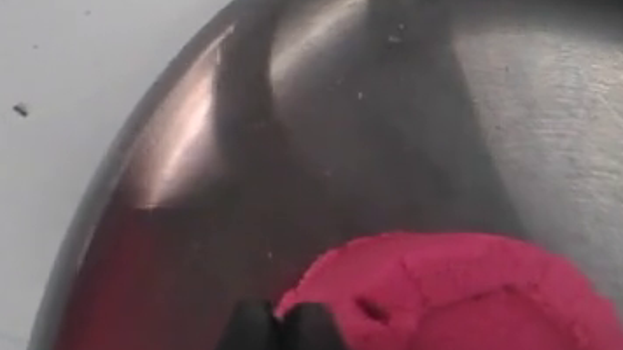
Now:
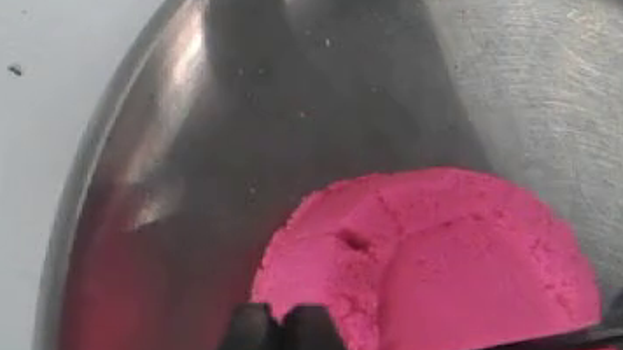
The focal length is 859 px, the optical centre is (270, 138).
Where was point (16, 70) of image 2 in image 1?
[21, 111]
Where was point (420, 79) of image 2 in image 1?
[458, 140]
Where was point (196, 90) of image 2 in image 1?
[215, 141]
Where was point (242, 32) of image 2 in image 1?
[268, 81]
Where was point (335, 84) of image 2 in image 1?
[365, 142]
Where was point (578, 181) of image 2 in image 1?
out of view
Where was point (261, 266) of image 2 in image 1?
hidden
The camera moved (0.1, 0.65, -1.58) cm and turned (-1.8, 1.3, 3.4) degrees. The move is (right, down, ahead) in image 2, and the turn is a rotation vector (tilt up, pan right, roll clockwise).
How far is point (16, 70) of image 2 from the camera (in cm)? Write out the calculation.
Match in image 1: (21, 111)
Lens distortion: small
Without the rotation = (21, 111) rotated by (1.8, -1.3, -3.4) degrees = (-3, 99)
Disparity in y = 99 - 70 = 29 px
Pixels from centre = 99 - 138 = -39 px
Depth = (focal length · move down - pixels from centre · move ahead) / disparity = (859 · 0.65 - (-39) · (-1.58)) / 29 = (558.35 - 61.62) / 29 = 496.73 / 29 = 17.1 cm
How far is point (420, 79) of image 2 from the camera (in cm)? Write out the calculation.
Match in image 1: (458, 140)
Lens distortion: small
Without the rotation = (458, 140) rotated by (1.8, -1.3, -3.4) degrees = (437, 103)
Disparity in y = 103 - 79 = 24 px
Pixels from centre = 103 - 138 = -35 px
Depth = (focal length · move down - pixels from centre · move ahead) / disparity = (859 · 0.65 - (-35) · (-1.58)) / 24 = (558.35 - 55.3) / 24 = 503.05 / 24 = 21.0 cm
